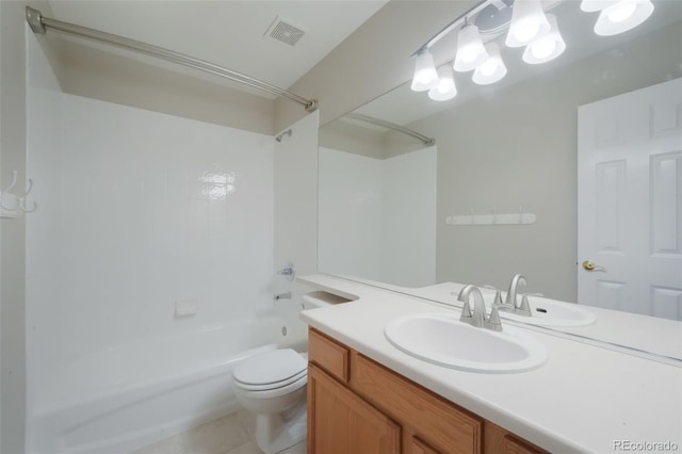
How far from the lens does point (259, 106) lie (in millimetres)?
2400

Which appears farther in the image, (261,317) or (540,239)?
(261,317)

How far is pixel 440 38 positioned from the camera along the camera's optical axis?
1.19m

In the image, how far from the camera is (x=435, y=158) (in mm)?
1277

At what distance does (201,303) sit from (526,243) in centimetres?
226

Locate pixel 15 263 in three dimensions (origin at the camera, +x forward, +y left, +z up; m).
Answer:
(1.11, 1.41, -0.16)

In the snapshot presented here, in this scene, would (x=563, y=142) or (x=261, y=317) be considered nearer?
(x=563, y=142)

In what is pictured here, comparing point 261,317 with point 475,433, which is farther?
point 261,317

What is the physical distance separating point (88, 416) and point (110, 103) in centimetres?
192

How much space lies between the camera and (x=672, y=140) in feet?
2.18

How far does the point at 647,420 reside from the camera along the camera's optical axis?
17.9 inches

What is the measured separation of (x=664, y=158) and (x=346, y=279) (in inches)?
55.8

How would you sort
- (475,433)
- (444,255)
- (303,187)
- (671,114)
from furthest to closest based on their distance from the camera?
(303,187), (444,255), (671,114), (475,433)

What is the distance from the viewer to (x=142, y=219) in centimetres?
192

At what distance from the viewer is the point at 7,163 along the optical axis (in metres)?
1.06

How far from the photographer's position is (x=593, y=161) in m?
0.81

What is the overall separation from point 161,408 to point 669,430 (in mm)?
2024

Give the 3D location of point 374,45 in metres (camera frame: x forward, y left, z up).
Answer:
(1.52, -0.20, 1.07)

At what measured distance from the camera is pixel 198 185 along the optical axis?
2.12m

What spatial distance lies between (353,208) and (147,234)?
156 cm

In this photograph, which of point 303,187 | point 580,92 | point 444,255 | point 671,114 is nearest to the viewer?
point 671,114

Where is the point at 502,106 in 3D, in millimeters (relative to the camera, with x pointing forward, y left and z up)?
(1036, -649, 486)

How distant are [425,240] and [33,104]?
2.06m
